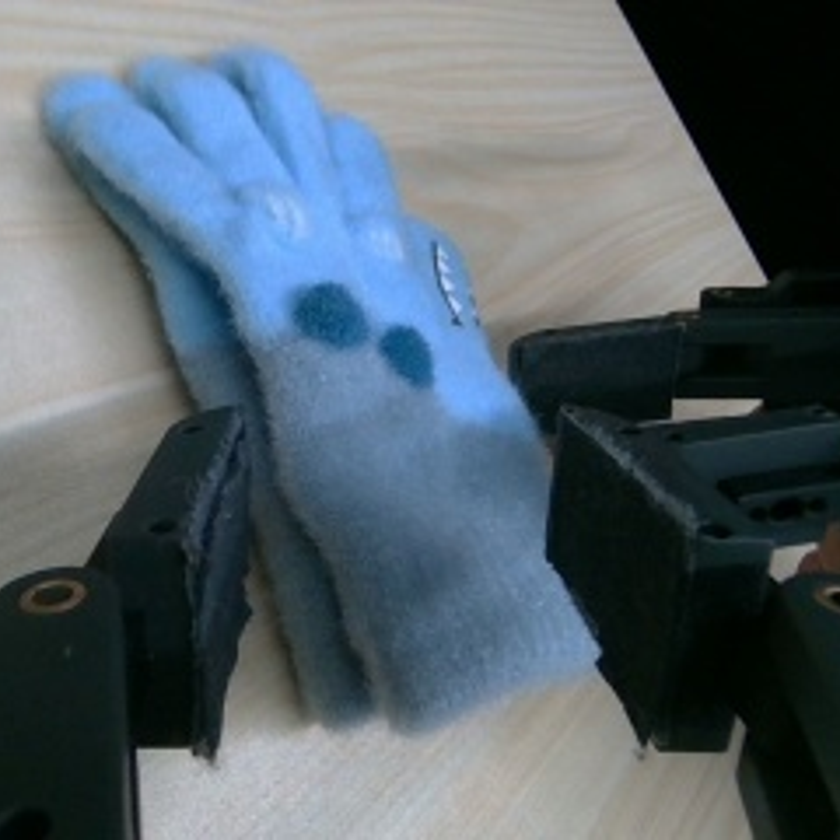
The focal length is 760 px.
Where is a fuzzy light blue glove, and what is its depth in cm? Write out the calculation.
Position in the image: (411, 460)
Opposite edges: (180, 65), (537, 684)
Size in the image = √((537 - 180)² + (684 - 65)²) = 715 px
True size ≈ 12.8 cm
Depth = focal length × true size / size in the image = 760 × 12.8 / 715 = 13.6 cm
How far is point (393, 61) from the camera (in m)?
0.222
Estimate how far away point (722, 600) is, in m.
0.067
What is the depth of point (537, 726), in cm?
16.2
